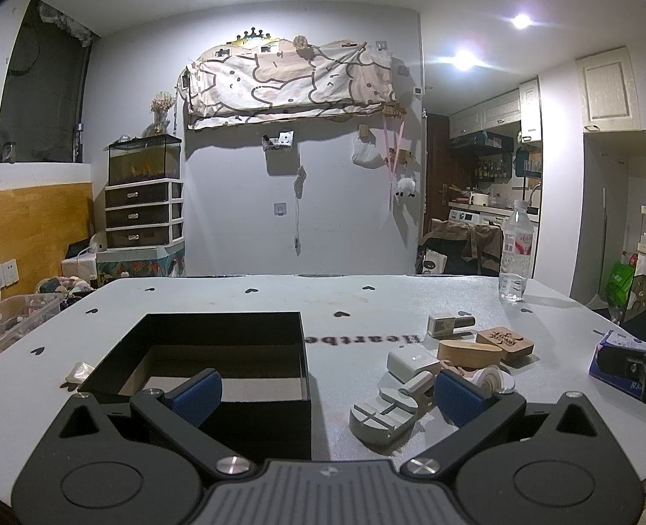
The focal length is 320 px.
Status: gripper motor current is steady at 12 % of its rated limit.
Operator: Checking: how far is the open black box at (x=260, y=427) from my camera right now?
Robot: 206 mm
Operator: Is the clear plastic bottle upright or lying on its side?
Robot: The clear plastic bottle is standing upright.
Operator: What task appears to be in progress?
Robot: Possibly placing small objects into a box
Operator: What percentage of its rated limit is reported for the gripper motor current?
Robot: 12 %
Operator: Depth check: is the spot at (x=144, y=408) in front of the spot at (x=234, y=56) from the camera's point of view? Reply YES or NO.
Robot: YES
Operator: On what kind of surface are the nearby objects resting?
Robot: A white tabletop with small dark markings
